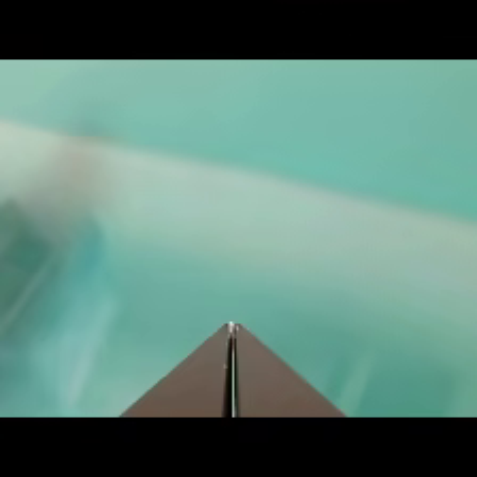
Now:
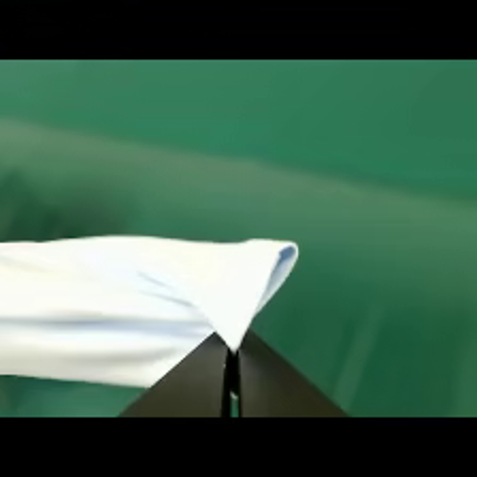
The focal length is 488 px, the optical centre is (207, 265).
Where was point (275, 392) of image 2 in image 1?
on the gripper
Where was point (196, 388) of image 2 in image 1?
on the gripper
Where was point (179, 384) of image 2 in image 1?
on the gripper
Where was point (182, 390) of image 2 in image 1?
on the gripper
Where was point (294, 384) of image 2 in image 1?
on the gripper
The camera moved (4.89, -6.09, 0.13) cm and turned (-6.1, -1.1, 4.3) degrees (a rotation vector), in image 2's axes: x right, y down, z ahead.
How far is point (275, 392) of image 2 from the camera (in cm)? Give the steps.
Same point in image 1: it moves with the camera, so can't triangulate
Depth by eye ≈ 11.6 cm
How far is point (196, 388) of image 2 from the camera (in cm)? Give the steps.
Same point in image 1: it moves with the camera, so can't triangulate
Depth by eye ≈ 11.6 cm
